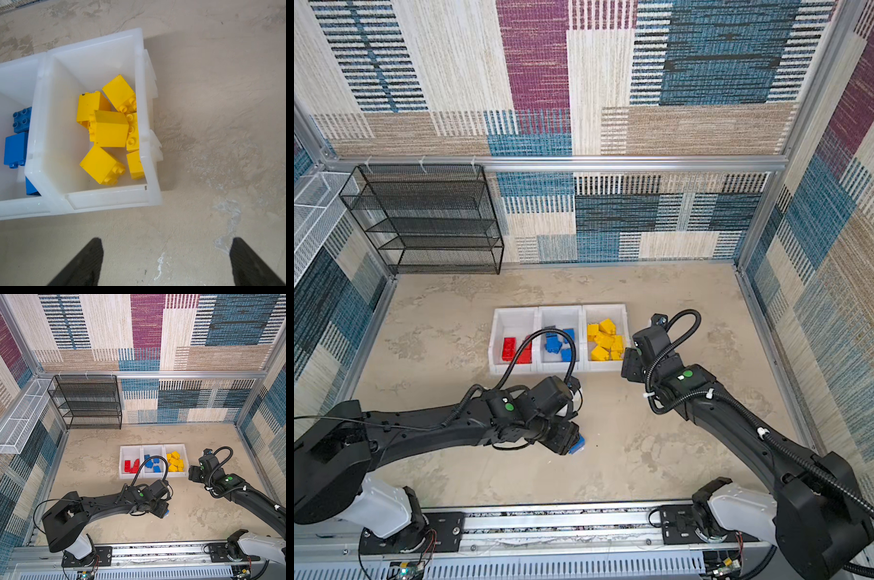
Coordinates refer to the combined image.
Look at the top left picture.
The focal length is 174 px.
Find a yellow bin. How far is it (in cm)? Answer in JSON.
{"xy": [94, 196], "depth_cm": 19.1}
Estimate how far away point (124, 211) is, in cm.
22.6
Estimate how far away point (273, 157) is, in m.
0.209
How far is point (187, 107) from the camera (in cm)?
24.5
